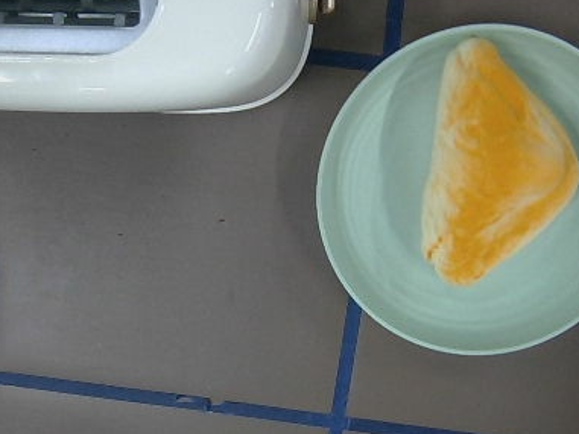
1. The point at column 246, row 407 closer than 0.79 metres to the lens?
yes
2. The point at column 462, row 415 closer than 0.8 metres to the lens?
yes
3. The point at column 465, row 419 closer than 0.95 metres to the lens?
yes
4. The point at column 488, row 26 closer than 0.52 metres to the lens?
yes
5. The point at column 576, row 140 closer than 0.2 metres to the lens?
no
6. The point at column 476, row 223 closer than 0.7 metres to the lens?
yes
